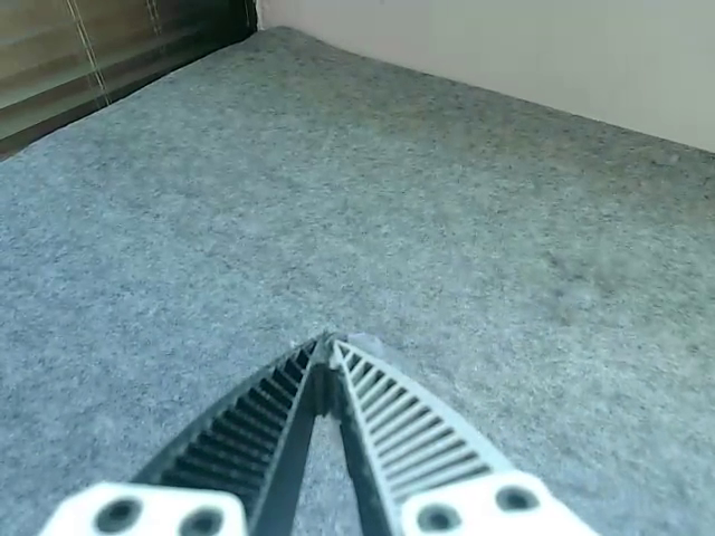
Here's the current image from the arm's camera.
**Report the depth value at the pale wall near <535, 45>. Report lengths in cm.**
42.6 cm.

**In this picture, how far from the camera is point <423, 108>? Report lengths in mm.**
450 mm.

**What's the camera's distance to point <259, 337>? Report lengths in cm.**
28.3 cm.

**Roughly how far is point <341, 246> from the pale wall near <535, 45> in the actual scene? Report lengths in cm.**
25.4 cm.

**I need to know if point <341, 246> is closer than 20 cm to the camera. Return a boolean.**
False

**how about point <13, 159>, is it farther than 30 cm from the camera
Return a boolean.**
True

